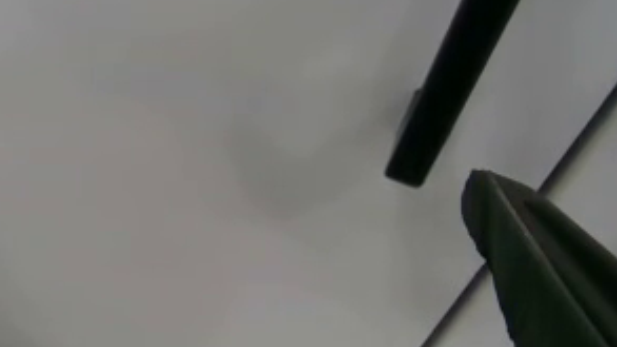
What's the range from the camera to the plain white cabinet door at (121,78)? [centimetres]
Estimated at 25.9 cm.
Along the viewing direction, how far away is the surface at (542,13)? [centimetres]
About 19.8 cm.
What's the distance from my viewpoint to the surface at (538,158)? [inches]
The surface at (538,158) sits about 9.0 in away.
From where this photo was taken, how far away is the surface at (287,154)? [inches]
Somewhere near 10.2 in.
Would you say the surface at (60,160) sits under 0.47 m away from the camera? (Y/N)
Y
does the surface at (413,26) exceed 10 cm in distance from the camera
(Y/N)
Y
